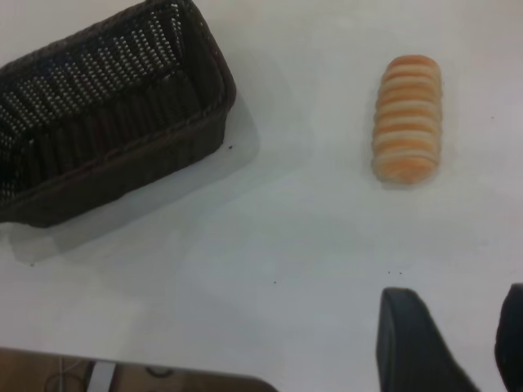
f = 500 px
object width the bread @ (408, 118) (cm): 6.3
